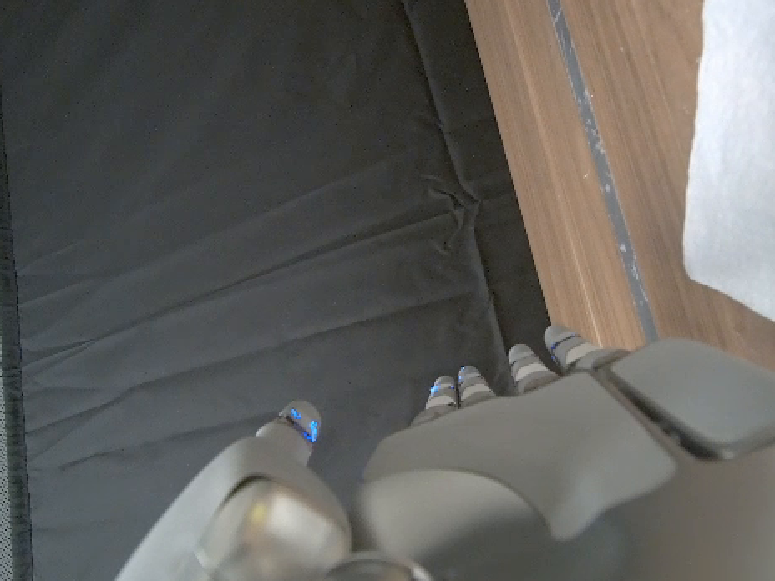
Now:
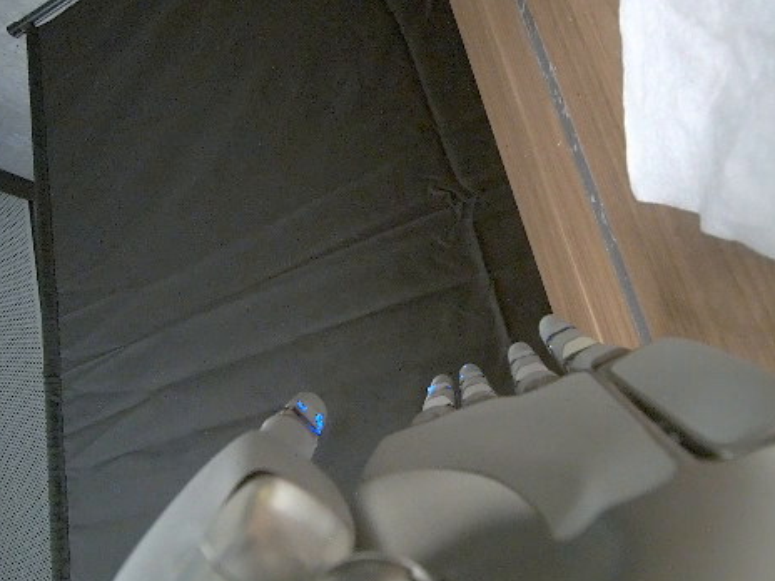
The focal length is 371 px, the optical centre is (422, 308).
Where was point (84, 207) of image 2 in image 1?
[45, 183]
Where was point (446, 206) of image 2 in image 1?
[447, 211]
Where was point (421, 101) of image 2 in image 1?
[424, 92]
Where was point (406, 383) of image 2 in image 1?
[399, 392]
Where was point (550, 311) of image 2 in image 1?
[550, 323]
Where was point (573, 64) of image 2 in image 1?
[618, 99]
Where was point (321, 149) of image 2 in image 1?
[313, 138]
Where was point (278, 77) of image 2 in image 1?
[266, 52]
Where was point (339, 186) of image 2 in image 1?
[332, 180]
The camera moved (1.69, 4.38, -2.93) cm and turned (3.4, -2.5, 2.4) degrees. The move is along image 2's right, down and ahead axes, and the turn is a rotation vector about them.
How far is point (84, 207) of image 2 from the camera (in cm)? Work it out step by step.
Match in image 1: (45, 183)
Lens distortion: small, but non-square pixels can throw off triangulation
Depth ≈ 70.8 cm
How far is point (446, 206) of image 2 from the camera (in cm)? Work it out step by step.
Match in image 1: (447, 211)
Lens distortion: small, but non-square pixels can throw off triangulation
Depth ≈ 55.3 cm
